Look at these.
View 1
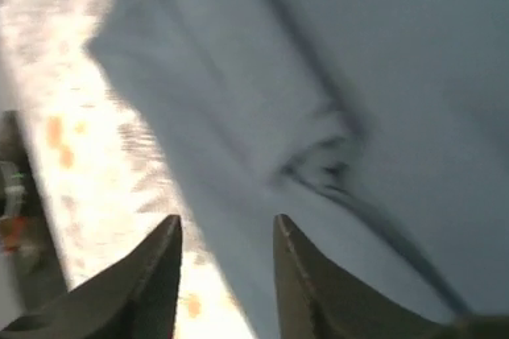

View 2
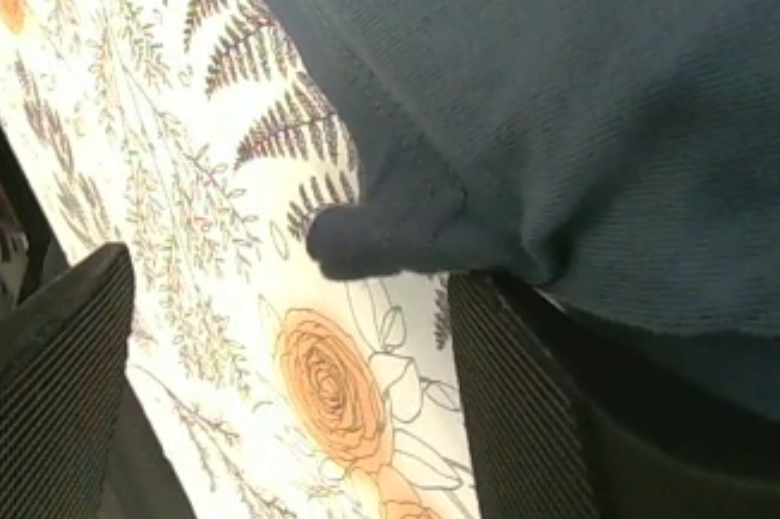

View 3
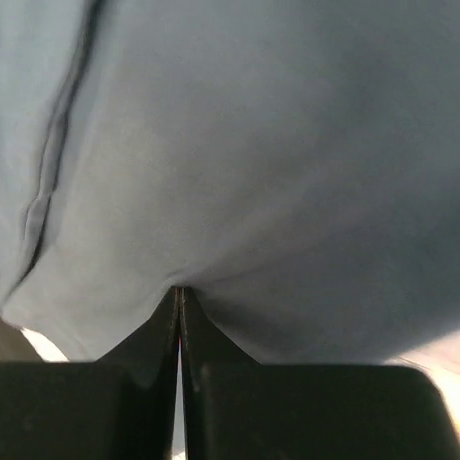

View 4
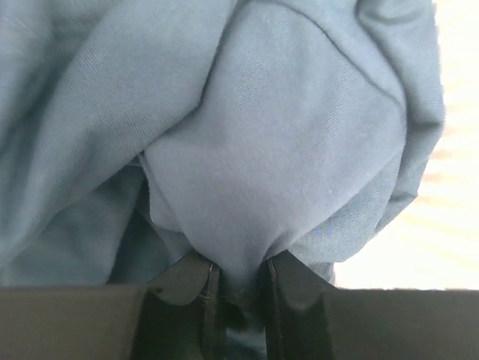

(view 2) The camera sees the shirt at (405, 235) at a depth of 134 millimeters.
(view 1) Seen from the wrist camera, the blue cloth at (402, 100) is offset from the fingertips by 86 millimeters right.
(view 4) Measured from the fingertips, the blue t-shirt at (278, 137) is 57 millimeters away.
